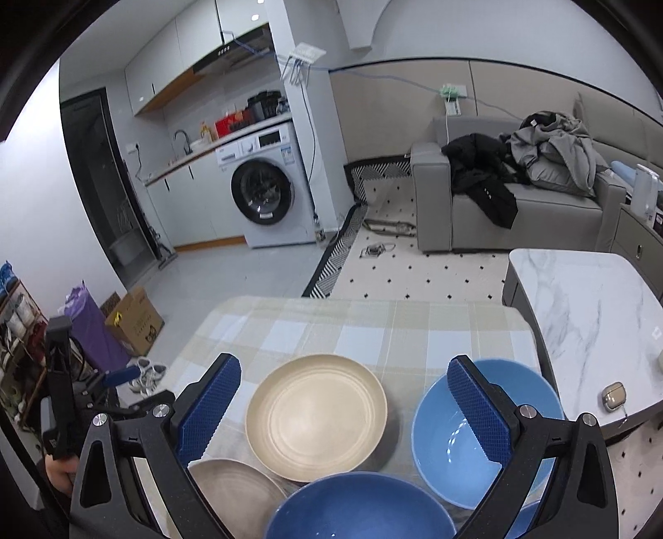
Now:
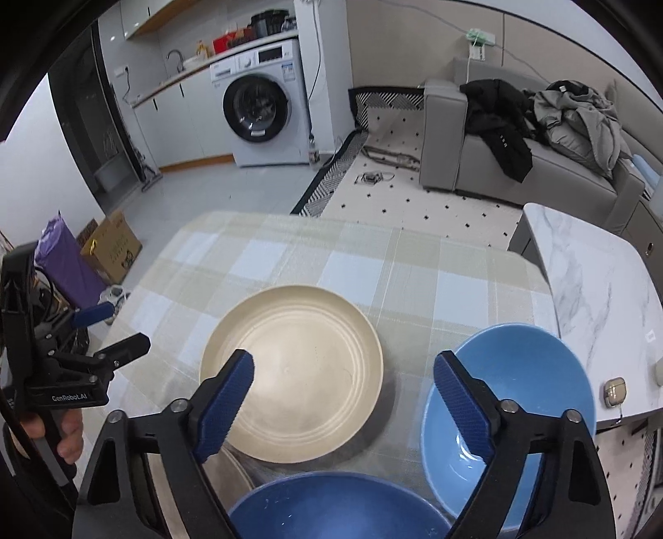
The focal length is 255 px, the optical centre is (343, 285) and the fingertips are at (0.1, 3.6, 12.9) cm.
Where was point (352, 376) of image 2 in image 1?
[365, 417]
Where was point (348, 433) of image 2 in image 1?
[361, 458]
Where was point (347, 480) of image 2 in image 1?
[363, 478]
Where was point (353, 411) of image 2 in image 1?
[366, 442]
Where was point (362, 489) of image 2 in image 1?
[376, 485]
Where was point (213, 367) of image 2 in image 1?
[256, 421]
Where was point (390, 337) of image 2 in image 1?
[393, 386]
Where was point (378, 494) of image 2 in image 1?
[389, 488]
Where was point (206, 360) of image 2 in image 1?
[249, 417]
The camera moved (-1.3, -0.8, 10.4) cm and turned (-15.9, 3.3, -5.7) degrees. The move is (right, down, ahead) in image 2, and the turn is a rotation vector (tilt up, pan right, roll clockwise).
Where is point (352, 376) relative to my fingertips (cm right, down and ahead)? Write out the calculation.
Same point in image 1: (365, 417)
Lens distortion: too large to triangulate
Depth: about 27.9 cm
Right of the camera: about 1.0 cm
Down from the camera: about 10.4 cm
Offset = (right, down, depth) - fingertips = (1.0, 10.4, 27.9) - (0.1, 3.6, 12.9) = (0.9, 6.8, 15.0) cm
Between the fingers? no
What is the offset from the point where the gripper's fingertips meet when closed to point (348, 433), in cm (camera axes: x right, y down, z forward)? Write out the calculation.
Same point in image 1: (361, 458)
Lens distortion: too large to triangulate
Depth: about 22.4 cm
Right of the camera: about 0.5 cm
Down from the camera: about 14.8 cm
Offset = (right, down, depth) - fingertips = (0.5, 14.8, 22.4) - (0.1, 3.6, 12.9) = (0.4, 11.2, 9.5) cm
Between the fingers? no
